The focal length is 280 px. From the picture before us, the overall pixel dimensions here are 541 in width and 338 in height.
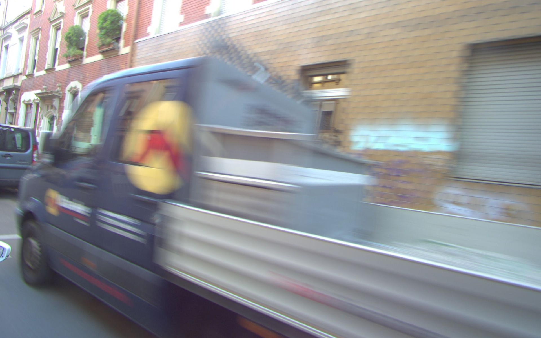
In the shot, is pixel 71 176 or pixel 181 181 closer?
pixel 181 181

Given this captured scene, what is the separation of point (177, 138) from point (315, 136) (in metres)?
1.80

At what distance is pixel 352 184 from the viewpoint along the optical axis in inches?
93.8

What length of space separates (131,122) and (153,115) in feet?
0.50

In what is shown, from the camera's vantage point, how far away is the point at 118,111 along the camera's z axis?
89.3 inches

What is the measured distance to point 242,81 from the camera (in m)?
2.06

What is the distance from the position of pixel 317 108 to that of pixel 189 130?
176cm

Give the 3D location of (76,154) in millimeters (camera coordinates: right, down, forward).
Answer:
(-1966, -216, 2795)

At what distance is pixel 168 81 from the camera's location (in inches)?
78.9

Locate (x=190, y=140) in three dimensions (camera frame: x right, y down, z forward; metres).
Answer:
(-0.53, -0.23, 1.82)

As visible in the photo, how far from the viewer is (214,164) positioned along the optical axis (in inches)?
63.6

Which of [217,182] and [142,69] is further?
[142,69]

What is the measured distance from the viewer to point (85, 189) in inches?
93.5

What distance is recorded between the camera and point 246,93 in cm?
223

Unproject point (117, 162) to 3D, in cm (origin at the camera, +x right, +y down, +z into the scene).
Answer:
(-119, -10, 215)

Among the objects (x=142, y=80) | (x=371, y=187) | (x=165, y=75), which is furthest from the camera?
(x=371, y=187)

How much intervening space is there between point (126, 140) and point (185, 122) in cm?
71

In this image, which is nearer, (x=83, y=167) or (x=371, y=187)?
(x=83, y=167)

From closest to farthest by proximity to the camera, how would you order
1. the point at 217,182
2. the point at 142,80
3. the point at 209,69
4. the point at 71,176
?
the point at 217,182, the point at 209,69, the point at 142,80, the point at 71,176

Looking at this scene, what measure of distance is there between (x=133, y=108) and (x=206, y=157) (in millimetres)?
1104

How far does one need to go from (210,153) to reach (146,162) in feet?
1.94

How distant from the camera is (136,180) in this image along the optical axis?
203cm

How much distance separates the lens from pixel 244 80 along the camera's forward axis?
2.09 metres
